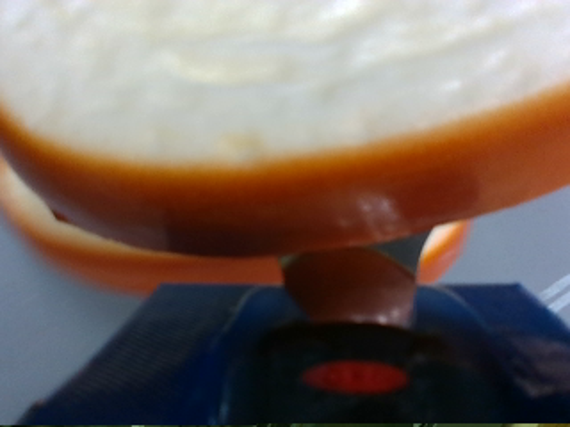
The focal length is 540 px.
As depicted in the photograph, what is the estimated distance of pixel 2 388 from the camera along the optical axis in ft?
0.514

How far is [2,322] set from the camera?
0.165 metres
